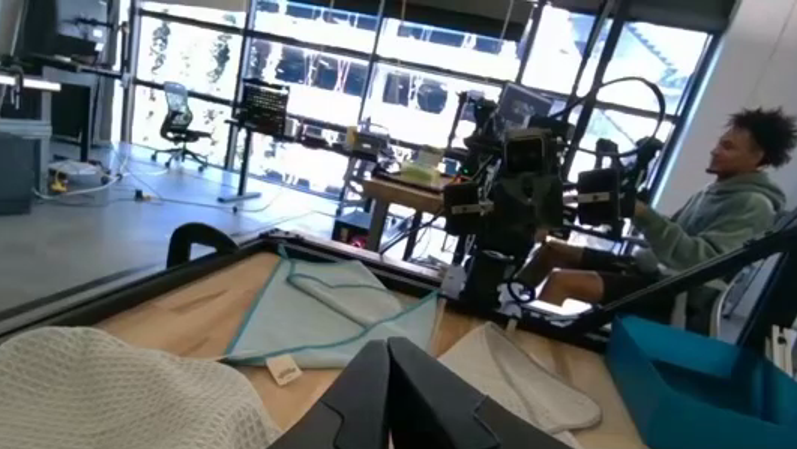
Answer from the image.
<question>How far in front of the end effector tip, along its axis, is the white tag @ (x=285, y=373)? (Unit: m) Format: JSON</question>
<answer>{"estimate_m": 0.307}</answer>
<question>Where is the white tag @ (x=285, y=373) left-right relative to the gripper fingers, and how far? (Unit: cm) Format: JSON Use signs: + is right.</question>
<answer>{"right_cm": -6.2}</answer>
